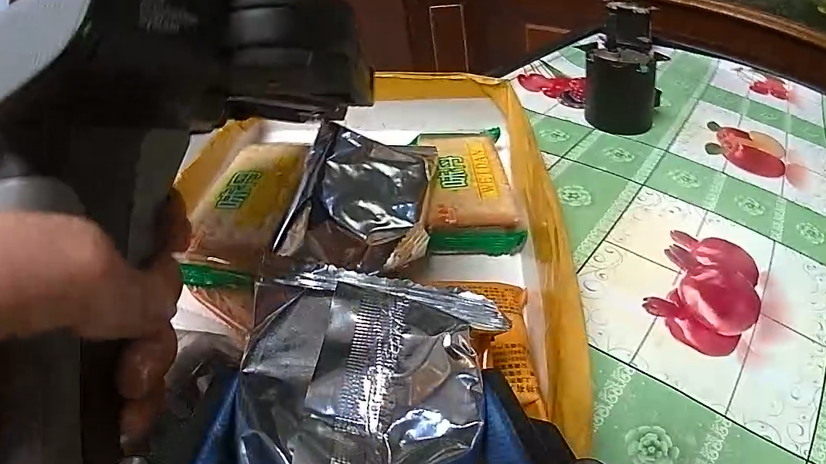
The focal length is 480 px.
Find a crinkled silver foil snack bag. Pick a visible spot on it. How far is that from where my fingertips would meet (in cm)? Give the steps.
Where the fingertips would meet: pixel (360, 382), depth: about 12.9 cm
Crinkled silver foil snack bag: pixel (361, 208), depth: about 20.4 cm
Ahead = object depth - fingertip depth = 20.4 - 12.9 = 7.5 cm
Right of the fingertips: about 0.1 cm
Down from the fingertips: about -5.5 cm
Straight-line distance = sqrt(ahead^2 + right^2 + down^2) = sqrt(7.5^2 + 0.1^2 + (-5.5)^2) = 9.3 cm
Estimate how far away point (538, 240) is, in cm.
18.6
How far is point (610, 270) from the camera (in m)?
0.207
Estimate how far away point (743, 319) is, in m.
0.164
